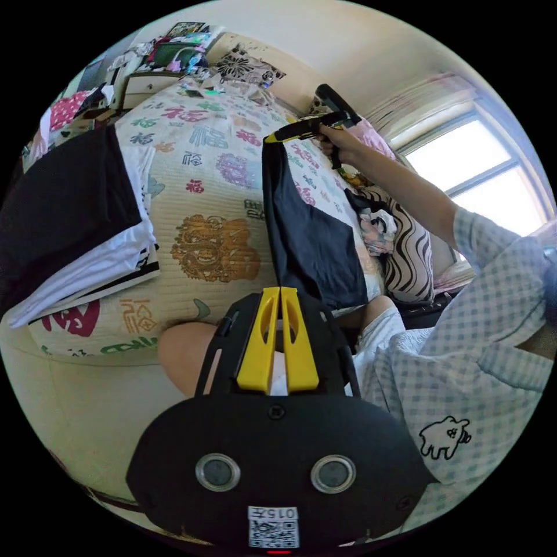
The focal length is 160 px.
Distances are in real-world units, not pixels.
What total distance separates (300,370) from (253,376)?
21 millimetres

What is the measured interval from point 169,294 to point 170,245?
4.35 inches

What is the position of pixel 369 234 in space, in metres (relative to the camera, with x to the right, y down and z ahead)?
(0.584, -0.327, 0.950)

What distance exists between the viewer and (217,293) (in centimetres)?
33.8

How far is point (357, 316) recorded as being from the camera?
871mm

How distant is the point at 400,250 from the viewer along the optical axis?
88.3 cm

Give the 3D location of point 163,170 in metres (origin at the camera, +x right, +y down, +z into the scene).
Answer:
(-0.332, -0.322, 0.321)

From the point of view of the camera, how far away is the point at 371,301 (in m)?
0.824

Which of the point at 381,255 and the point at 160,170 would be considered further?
the point at 381,255

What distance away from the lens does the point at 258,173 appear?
540 millimetres

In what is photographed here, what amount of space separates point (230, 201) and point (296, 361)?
48.5 centimetres

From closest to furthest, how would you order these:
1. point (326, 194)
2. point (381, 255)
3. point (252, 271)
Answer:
1. point (252, 271)
2. point (326, 194)
3. point (381, 255)

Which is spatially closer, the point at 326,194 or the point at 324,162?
the point at 326,194

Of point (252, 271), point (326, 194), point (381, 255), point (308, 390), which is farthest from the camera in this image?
point (381, 255)

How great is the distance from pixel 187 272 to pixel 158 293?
74 millimetres

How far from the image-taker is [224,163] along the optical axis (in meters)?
0.459

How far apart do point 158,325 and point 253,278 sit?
24.2cm

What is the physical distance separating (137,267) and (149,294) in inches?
2.24

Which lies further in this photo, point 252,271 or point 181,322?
point 252,271

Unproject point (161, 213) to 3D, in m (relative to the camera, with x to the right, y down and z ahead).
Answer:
(-0.287, -0.169, 0.305)

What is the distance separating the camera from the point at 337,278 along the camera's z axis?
1.987 feet

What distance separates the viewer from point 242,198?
1.513 feet

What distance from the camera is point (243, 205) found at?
45.7 cm
